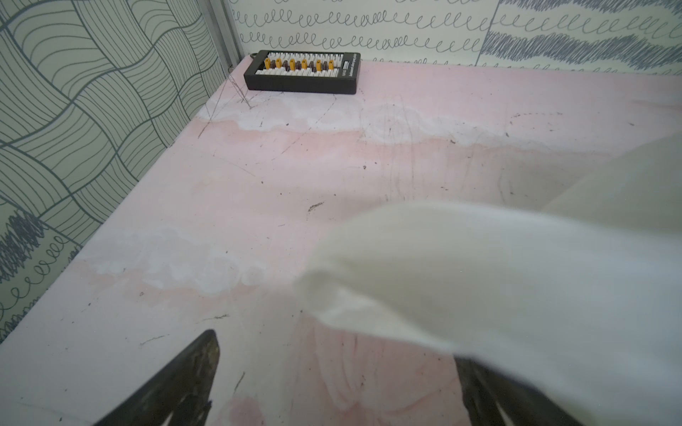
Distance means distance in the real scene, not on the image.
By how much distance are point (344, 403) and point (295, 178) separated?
16.1 cm

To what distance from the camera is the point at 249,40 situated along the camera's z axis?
0.398 metres

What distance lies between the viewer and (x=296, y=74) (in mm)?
297

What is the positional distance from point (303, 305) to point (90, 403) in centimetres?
12.4

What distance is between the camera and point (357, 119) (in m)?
0.269

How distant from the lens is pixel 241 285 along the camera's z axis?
166 millimetres

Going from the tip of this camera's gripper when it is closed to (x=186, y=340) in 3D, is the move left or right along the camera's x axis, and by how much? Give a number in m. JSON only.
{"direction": "left", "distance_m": 0.092}

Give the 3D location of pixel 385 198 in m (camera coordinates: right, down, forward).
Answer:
(0.042, -0.007, 0.204)

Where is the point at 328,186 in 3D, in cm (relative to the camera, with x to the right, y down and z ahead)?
(-0.6, -1.7, 21.4)

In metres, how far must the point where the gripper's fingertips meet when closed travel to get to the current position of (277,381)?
0.065

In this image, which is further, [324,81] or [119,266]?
[324,81]

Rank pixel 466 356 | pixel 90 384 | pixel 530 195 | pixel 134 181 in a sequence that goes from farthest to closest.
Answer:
pixel 134 181
pixel 530 195
pixel 90 384
pixel 466 356

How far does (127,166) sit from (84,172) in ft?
0.141

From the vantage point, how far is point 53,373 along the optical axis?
141mm

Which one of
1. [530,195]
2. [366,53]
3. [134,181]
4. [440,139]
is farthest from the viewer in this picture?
[366,53]

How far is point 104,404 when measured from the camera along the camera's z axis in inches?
5.19

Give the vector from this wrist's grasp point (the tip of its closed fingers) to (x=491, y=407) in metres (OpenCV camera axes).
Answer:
(0.052, 0.012, -0.015)

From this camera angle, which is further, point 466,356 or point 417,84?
point 417,84

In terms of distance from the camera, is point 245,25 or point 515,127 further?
point 245,25

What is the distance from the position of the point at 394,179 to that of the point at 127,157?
298 millimetres

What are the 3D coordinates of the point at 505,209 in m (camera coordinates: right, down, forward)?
(0.136, 0.002, 0.192)

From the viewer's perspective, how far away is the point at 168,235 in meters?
0.192

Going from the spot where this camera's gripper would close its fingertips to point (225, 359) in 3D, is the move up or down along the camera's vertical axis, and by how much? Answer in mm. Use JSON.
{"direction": "down", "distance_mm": 34}

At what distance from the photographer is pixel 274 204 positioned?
0.206m

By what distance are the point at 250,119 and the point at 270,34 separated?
19.8cm

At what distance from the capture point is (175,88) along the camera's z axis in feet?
1.067

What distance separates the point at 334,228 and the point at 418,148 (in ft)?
0.388
